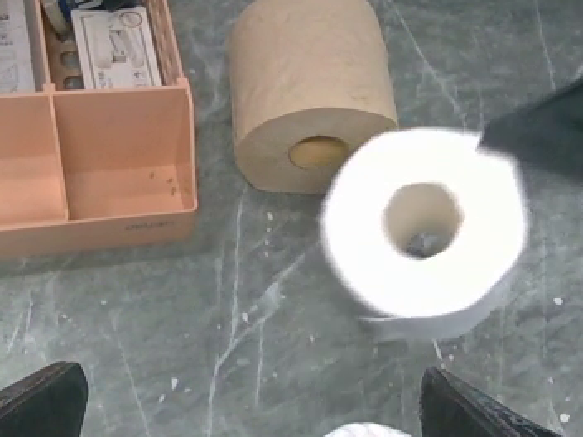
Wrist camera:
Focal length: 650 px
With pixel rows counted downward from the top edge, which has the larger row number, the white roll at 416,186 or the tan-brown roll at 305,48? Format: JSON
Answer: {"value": "the white roll"}
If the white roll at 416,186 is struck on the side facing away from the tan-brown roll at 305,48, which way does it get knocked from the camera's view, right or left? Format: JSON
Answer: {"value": "left"}
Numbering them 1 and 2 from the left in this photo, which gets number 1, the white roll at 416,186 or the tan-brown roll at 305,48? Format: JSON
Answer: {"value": "the tan-brown roll"}
